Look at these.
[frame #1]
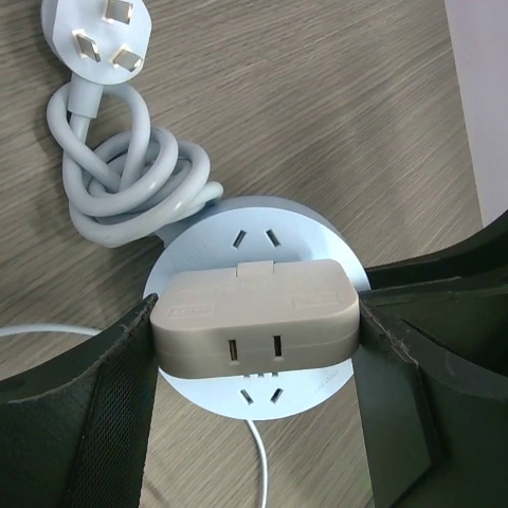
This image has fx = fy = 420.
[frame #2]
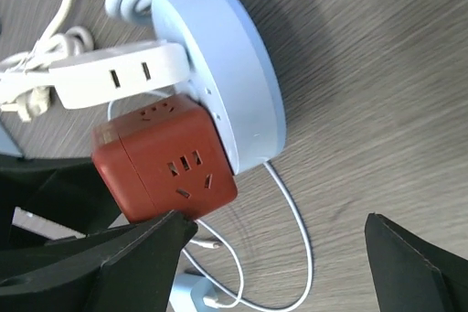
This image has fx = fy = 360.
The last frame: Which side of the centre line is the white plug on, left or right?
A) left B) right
A)
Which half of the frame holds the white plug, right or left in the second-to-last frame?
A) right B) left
B)
